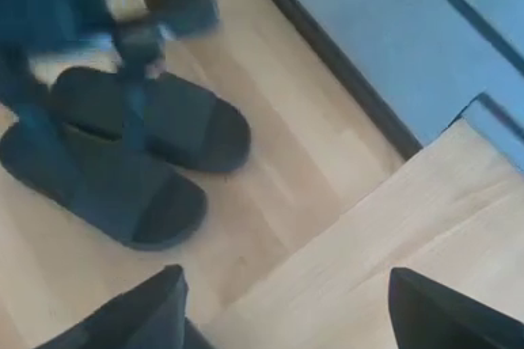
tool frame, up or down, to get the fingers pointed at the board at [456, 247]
For pointing at the board at [456, 247], the required vertical shift in the gripper's frame is down.

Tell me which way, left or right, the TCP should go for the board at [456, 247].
To bring the tool in line with the board at [456, 247], nudge it right.

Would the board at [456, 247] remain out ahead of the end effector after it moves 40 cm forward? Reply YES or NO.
NO

